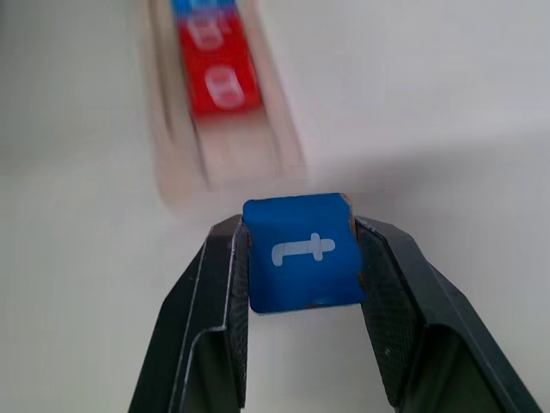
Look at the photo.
The range from the camera to the spot at (167, 325) is 6 cm.
The distance separating the spot at (418, 272) and the spot at (322, 105) is roughly 11 cm.
The distance between the lens and the spot at (322, 105) is 16 cm.
The spot at (189, 21) lies at roughly 17 cm from the camera.
The spot at (186, 179) lies at roughly 14 cm from the camera.
Judging by eye, the spot at (418, 272) is 7 cm from the camera.
